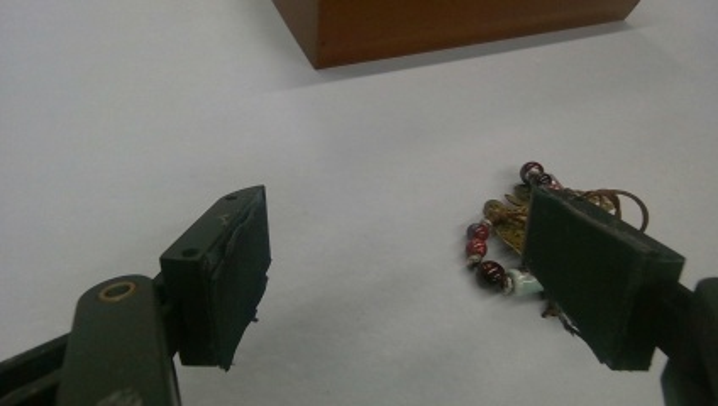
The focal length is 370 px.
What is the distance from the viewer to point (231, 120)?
171 millimetres

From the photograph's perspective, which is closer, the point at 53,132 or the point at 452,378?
the point at 452,378

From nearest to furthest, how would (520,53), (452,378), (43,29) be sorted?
(452,378)
(43,29)
(520,53)

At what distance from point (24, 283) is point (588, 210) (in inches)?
6.47

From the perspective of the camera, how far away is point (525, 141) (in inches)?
7.42

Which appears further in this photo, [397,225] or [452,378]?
[397,225]

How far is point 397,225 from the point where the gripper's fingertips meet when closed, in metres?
0.038

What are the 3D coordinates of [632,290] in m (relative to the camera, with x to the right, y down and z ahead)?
(0.049, 0.016, 0.065)

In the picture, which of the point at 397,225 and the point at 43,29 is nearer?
the point at 397,225

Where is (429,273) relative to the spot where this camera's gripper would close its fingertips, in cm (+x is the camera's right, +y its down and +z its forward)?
(1.6, 2.4, 2.6)

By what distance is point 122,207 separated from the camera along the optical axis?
13.8 cm

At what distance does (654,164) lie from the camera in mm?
191

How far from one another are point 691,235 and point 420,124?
0.436 ft

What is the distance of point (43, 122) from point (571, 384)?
0.230 m

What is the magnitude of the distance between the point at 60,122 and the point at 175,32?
8.2cm

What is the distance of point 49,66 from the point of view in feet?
0.581

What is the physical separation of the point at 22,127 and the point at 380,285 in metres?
0.163

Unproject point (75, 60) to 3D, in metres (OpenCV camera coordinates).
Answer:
(-0.142, -0.072, 0.183)

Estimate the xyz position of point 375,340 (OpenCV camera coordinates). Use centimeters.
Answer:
(0.5, 4.5, 12.1)

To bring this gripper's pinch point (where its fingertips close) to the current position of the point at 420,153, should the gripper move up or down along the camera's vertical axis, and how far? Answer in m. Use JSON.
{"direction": "up", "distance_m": 0.026}

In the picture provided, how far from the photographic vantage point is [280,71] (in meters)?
0.196

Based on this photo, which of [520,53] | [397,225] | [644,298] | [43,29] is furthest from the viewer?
[520,53]

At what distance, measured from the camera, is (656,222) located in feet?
0.547

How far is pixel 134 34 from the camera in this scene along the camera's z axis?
0.658ft

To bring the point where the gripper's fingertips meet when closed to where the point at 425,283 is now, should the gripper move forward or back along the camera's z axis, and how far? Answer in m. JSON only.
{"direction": "forward", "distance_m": 0.024}

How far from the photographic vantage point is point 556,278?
0.280 feet

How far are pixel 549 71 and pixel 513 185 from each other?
107 millimetres
